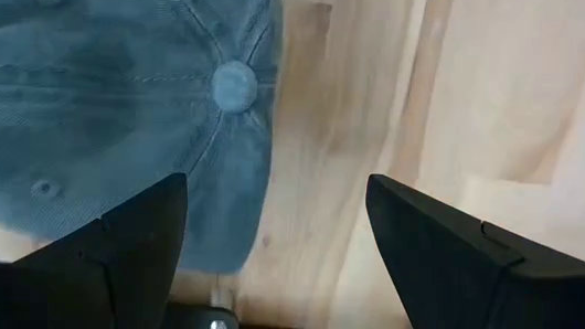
(1) What do the fingertips have to move, sideways, up/down and forward/back, to reach the hat at 77,87? (Unit: mm)
Solution: 66 mm to the left, then 29 mm up, then 20 mm forward
